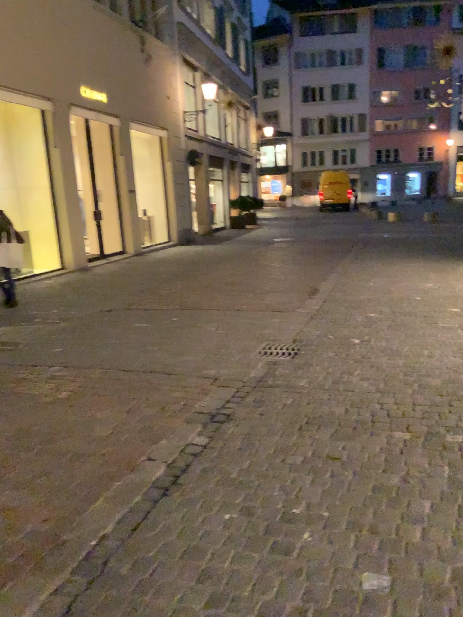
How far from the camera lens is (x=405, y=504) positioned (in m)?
2.16

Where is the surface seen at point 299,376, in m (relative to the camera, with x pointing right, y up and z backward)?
(0.52, -0.57, -3.90)

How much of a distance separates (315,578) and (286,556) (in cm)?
15

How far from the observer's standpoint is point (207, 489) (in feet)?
7.91

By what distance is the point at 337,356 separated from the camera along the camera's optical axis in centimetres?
427

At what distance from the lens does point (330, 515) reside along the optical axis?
6.95 ft

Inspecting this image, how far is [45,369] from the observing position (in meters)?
4.34

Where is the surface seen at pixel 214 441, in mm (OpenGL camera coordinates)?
(-91, -797, -2918)

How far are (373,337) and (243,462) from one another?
246 centimetres

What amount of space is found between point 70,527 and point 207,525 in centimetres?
59

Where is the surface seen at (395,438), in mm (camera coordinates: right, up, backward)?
(893, -741, -2762)

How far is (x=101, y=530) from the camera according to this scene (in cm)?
216

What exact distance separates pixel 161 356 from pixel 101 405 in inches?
44.2

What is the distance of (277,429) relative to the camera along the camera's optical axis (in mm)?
3012

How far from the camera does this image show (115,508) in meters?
2.31

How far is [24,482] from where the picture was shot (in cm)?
257

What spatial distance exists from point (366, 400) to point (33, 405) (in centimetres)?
227
